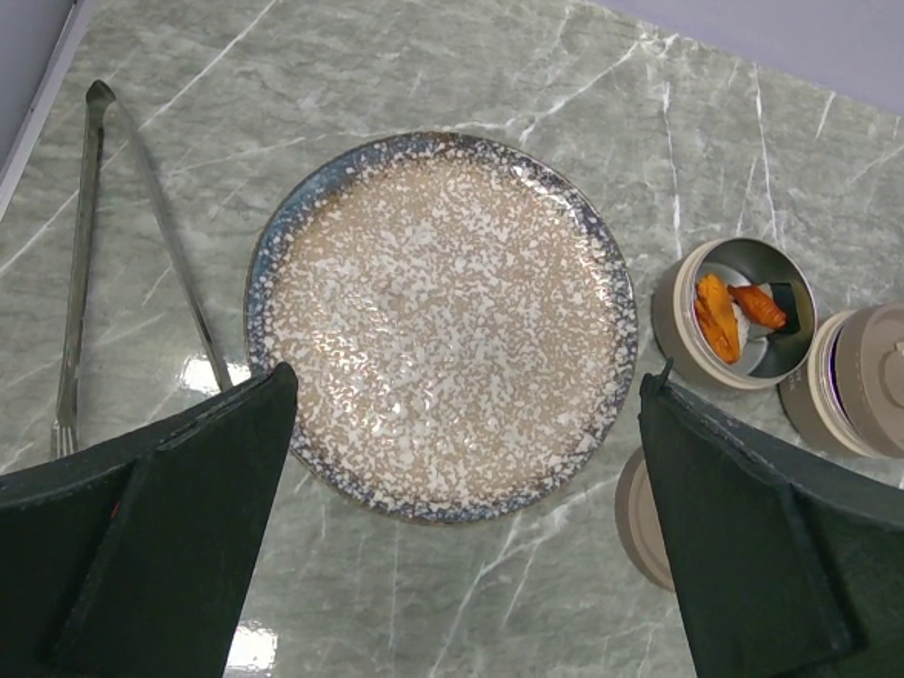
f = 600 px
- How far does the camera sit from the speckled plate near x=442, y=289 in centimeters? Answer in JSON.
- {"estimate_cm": 42.7}
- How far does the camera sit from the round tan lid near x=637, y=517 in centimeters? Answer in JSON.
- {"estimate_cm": 42.0}
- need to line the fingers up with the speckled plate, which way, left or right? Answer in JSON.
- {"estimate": "left"}
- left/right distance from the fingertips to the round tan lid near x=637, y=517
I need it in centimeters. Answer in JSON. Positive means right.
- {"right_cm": 10.8}
